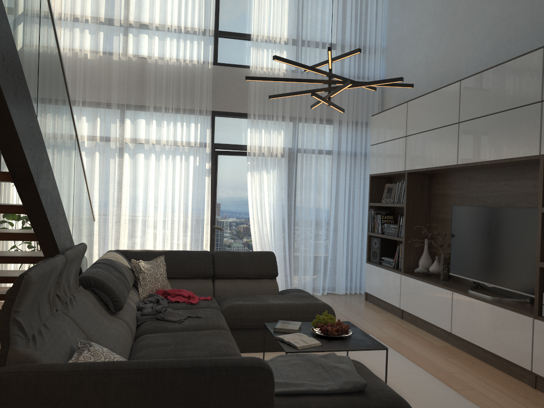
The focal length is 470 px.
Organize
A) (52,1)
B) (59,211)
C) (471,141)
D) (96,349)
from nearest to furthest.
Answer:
(96,349)
(59,211)
(471,141)
(52,1)

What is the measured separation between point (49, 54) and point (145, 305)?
1.97 m

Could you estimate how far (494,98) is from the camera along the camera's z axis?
3.91 meters

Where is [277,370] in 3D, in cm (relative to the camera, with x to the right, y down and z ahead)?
(3, 84, 239)

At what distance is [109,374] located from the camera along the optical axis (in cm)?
173

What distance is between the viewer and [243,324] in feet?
12.8

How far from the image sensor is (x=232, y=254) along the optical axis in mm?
4753

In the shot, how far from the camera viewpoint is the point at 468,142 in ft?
13.9

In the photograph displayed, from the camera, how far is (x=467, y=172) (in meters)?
4.78

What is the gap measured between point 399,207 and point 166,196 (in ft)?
9.98

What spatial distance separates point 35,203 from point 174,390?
4.38 feet

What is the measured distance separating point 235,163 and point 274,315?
126 inches

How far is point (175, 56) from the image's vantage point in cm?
609

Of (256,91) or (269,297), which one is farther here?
(256,91)

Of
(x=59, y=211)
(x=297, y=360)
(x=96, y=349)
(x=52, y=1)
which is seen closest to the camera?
(x=96, y=349)

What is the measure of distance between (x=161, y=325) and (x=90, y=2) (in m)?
4.46

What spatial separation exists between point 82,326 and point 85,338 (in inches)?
4.2

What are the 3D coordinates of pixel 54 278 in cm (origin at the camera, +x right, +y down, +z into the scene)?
(-105, 36, 227)

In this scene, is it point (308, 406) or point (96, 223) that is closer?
point (308, 406)

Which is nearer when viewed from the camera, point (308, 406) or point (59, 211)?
point (308, 406)

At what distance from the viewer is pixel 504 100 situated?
3787 mm

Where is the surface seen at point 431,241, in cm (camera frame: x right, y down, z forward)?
(182, 43, 538)

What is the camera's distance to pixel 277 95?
142 inches
